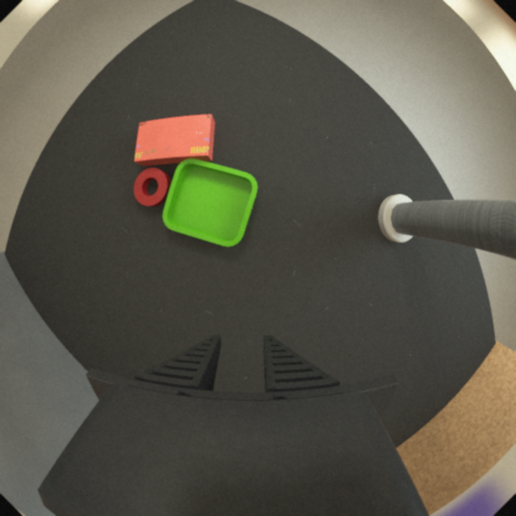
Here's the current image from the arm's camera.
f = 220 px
* **the box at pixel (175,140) lateral displacement from the fingertips:** 4.7in left
* **gripper tip distance to the spot at pixel (182,288):** 10.7in
* **the roll of tape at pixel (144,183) offset left or right of the jaws:** 7.2in left
